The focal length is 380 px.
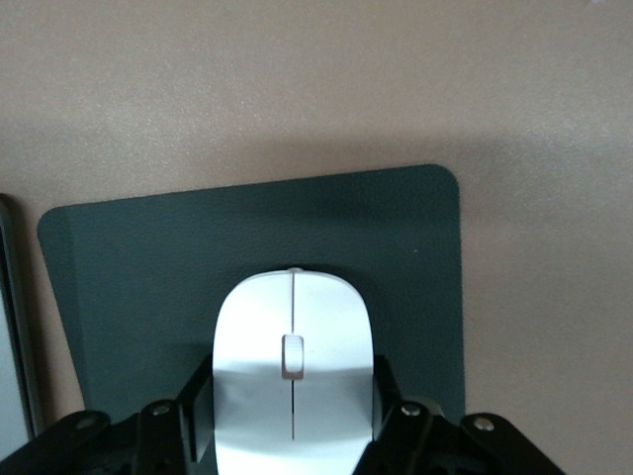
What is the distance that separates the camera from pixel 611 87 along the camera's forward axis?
5.53 inches

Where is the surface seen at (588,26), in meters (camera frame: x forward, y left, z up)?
(0.136, -0.096, 0.077)

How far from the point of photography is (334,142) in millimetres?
143

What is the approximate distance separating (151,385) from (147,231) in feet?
0.22

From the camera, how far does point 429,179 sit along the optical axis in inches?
5.74

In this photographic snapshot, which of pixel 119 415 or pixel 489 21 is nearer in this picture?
pixel 489 21

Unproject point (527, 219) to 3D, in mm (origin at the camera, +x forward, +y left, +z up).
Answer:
(150, -82, 9)

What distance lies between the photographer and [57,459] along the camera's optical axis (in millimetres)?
91

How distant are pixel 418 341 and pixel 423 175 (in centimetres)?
6.8

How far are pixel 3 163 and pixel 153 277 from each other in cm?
6.8

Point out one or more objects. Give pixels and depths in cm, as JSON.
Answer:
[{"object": "flat light grey slab", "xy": [7, 346], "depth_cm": 14.3}, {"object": "white mouse", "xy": [292, 337], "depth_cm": 13.1}]

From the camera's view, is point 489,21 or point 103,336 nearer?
point 489,21

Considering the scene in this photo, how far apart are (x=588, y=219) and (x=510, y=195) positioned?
1.34 inches

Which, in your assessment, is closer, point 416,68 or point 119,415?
point 416,68

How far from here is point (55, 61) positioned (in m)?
0.14

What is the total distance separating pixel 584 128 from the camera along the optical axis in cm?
14.3

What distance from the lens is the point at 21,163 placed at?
14.2 cm

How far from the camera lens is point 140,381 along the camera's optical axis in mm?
161
